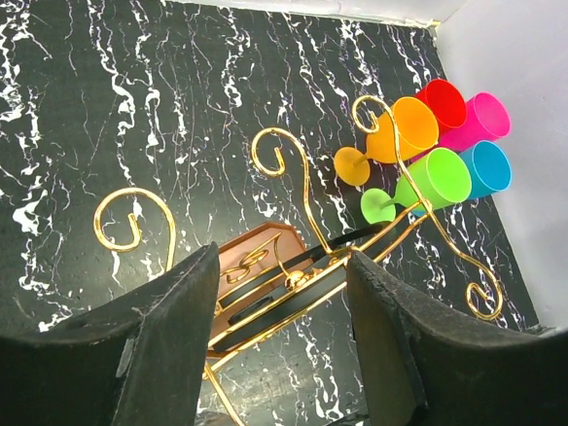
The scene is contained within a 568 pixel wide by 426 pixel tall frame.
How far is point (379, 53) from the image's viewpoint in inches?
31.68

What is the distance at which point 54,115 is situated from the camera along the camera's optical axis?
50.3 cm

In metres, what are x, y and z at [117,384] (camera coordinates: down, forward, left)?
(0.028, 0.063, 0.028)

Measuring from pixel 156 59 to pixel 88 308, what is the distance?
37.8 centimetres

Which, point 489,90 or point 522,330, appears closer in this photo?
point 522,330

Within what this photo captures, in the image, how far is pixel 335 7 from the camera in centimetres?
77.5

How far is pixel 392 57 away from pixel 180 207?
57.5 cm

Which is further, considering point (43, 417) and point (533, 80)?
point (533, 80)

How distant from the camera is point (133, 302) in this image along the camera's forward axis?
0.295 ft

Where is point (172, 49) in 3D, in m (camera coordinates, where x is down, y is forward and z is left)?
(-0.262, 0.603, 0.178)

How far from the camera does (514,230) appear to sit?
2.631 feet

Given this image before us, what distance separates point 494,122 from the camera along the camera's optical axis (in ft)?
2.078

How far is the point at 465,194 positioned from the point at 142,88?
496 mm

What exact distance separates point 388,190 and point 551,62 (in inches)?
15.90

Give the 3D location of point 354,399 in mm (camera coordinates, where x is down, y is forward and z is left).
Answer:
(274, 560, -104)

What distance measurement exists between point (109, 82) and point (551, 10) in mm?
804

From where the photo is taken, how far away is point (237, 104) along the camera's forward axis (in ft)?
2.045

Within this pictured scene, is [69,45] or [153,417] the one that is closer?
[153,417]

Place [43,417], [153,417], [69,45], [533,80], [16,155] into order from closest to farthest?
[43,417], [153,417], [16,155], [69,45], [533,80]

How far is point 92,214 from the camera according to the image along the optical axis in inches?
19.16

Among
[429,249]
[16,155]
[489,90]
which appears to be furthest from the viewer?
[489,90]

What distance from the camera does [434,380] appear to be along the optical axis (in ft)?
0.199

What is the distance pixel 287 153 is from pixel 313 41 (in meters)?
0.260
